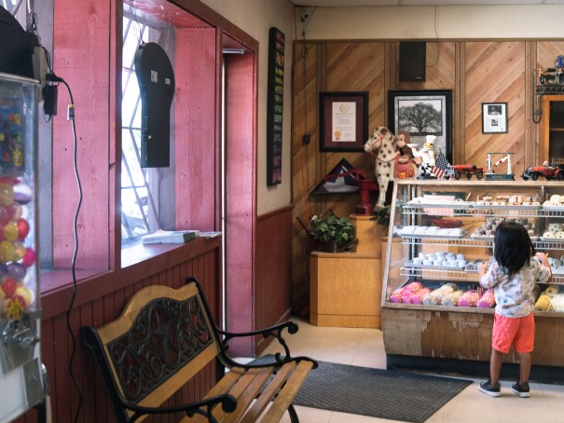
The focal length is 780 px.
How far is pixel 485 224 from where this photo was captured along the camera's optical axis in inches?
217

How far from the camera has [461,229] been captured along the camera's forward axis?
552 centimetres

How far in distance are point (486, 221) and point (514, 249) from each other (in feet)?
2.53

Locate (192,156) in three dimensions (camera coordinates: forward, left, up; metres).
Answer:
(4.74, 0.54, 0.33)

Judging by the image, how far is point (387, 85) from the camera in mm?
7472

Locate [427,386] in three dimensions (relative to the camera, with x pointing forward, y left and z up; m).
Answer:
(5.15, -0.97, -1.17)

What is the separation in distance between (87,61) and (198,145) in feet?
4.97

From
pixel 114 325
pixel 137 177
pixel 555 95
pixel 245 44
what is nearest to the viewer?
pixel 114 325

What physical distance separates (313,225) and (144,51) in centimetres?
351

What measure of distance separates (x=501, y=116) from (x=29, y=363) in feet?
19.8

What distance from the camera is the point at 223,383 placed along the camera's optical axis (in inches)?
154

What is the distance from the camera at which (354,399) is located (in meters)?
4.93

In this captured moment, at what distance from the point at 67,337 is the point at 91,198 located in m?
0.64

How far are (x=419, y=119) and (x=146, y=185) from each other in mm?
3541

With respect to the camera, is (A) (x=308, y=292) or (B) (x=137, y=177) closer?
(B) (x=137, y=177)

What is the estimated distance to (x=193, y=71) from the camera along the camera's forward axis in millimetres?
4723

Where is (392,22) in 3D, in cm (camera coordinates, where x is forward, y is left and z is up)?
(743, -107, 182)

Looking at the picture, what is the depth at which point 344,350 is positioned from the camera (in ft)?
20.2

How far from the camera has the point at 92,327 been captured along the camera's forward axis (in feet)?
9.89

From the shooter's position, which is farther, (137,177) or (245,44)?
(245,44)

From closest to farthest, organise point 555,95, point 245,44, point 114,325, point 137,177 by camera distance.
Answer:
point 114,325 < point 137,177 < point 245,44 < point 555,95

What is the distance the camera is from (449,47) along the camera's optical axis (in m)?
7.37
